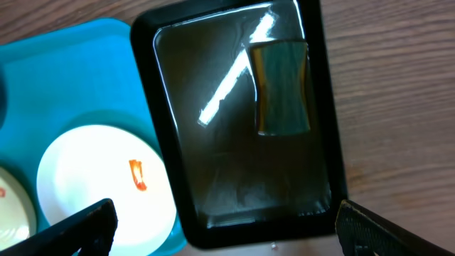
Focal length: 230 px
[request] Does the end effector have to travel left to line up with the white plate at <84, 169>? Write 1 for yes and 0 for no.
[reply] 1
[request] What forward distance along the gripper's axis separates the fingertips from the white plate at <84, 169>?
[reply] 183 mm.
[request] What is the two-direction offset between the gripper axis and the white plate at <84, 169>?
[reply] Left: 190 mm / down: 108 mm.
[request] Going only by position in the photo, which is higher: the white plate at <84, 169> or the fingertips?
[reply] The white plate at <84, 169>.
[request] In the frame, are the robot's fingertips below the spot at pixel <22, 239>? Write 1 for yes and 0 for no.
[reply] 0.
